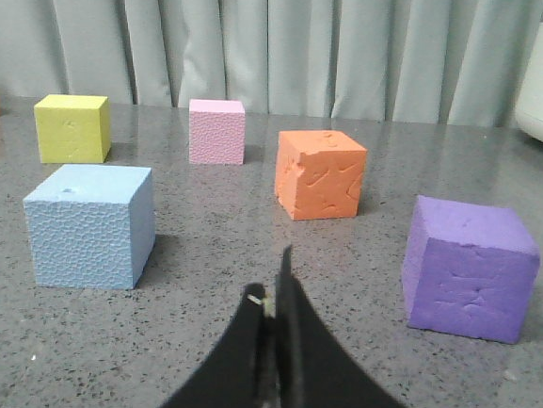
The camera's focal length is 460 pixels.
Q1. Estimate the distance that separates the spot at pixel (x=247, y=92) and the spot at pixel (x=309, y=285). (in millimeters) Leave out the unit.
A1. 501

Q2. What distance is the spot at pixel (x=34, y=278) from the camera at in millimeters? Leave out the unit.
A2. 299

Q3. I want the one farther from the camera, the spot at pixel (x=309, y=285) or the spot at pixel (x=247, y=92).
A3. spot at pixel (x=247, y=92)

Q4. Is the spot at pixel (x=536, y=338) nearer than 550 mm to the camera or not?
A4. yes

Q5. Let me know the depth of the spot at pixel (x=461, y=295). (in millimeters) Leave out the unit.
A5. 260

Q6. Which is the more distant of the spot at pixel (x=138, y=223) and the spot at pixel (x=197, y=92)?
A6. spot at pixel (x=197, y=92)

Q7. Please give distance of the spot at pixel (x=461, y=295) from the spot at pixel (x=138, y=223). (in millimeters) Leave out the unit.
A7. 196

